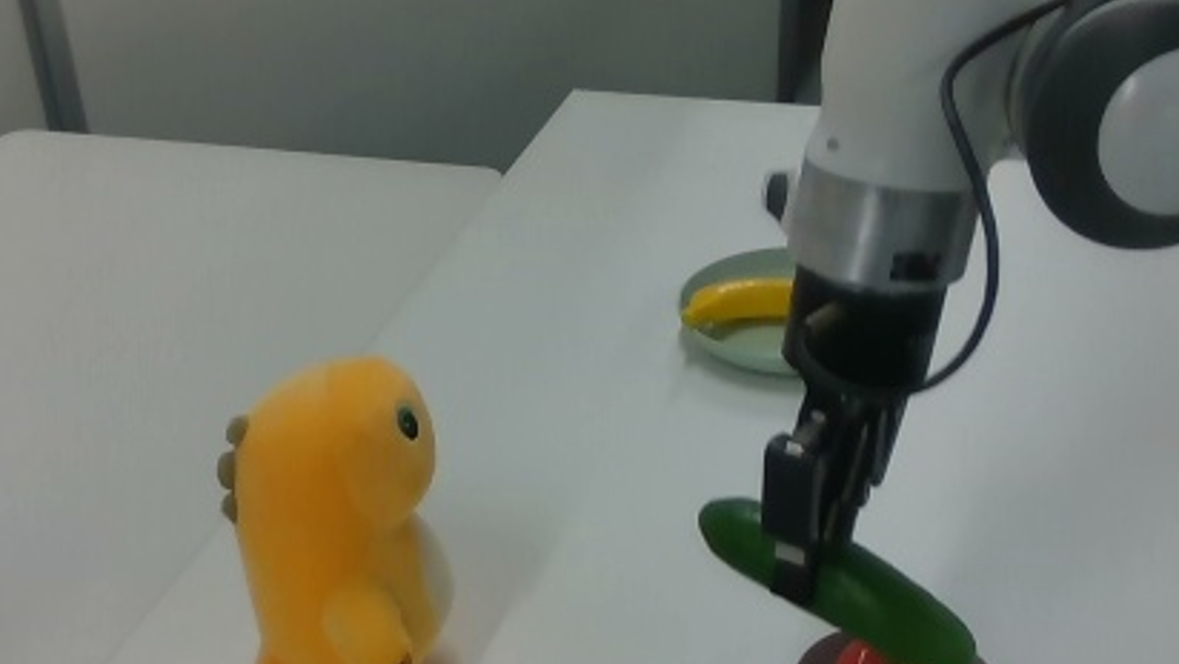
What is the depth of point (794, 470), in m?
0.86
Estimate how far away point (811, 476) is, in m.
0.86
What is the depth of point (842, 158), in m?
0.81
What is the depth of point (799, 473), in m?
0.86
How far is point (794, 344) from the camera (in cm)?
87.5
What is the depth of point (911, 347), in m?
0.85
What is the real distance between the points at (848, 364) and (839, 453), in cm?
5.2
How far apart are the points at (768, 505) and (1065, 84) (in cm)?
25.4
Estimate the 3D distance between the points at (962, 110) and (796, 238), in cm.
10.0
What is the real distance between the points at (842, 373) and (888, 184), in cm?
9.5
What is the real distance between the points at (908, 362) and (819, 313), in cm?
5.0
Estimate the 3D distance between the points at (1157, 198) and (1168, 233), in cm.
2.5
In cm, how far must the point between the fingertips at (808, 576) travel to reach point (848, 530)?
3.4
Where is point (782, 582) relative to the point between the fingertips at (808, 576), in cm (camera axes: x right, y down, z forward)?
-2.0, 0.3, -3.1
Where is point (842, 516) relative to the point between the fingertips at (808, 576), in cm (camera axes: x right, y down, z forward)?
1.9, -3.3, 0.1
